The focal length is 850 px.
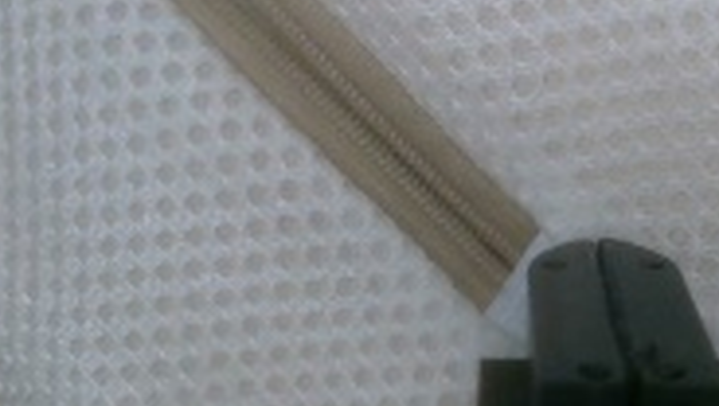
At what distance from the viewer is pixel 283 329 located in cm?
11.9

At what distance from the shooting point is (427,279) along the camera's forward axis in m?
0.108

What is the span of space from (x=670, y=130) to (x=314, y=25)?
0.050 m

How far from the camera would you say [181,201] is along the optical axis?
125 mm

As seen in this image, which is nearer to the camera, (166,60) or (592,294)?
(592,294)

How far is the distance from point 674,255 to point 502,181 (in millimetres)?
26

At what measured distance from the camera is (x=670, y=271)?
83mm

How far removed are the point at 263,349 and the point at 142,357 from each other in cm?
1.8

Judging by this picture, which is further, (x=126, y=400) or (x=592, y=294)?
(x=126, y=400)

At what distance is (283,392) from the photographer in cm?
11.9

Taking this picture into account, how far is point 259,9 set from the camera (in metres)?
0.124

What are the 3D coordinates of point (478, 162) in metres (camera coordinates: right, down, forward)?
(0.016, -0.005, 0.112)

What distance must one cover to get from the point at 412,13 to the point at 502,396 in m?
0.054

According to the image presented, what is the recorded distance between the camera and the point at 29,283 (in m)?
0.132

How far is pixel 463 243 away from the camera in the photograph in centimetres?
10.6

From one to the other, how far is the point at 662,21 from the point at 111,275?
0.273 feet

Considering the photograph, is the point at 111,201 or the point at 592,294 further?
the point at 111,201

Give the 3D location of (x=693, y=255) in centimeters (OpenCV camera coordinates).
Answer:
(3.9, 0.6, 9.4)

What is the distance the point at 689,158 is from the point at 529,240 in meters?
0.023

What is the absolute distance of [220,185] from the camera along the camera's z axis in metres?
0.124

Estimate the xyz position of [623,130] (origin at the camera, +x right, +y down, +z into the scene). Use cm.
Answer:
(3.3, -0.9, 10.3)
